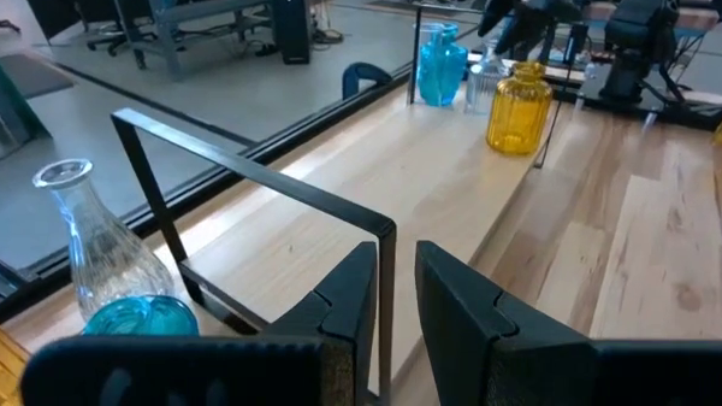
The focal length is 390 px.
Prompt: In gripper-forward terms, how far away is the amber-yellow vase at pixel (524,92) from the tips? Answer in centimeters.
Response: 34.4

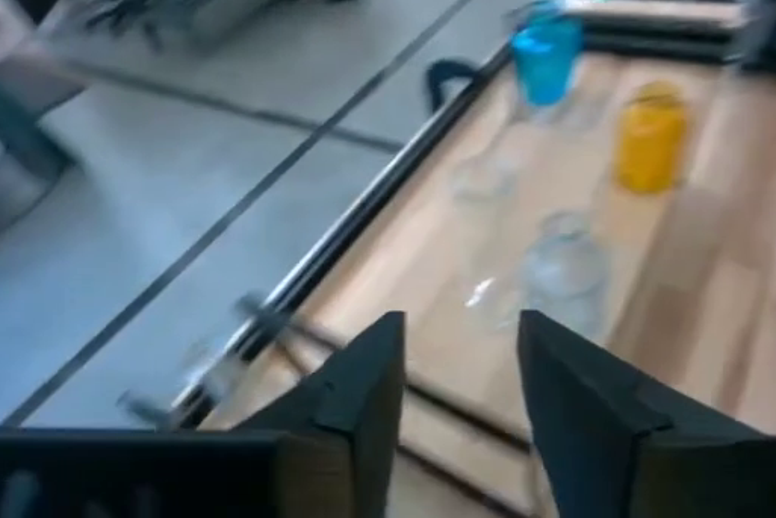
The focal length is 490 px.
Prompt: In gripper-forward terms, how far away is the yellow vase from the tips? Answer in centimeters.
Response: 35.4

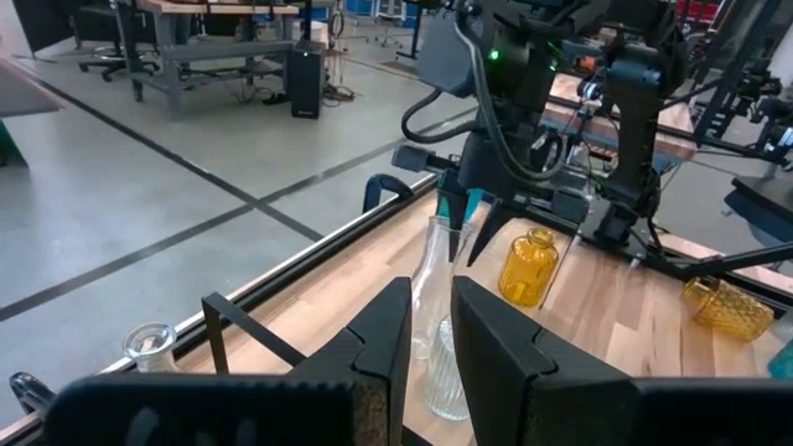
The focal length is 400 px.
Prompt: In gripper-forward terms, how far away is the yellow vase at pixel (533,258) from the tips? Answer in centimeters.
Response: 36.1

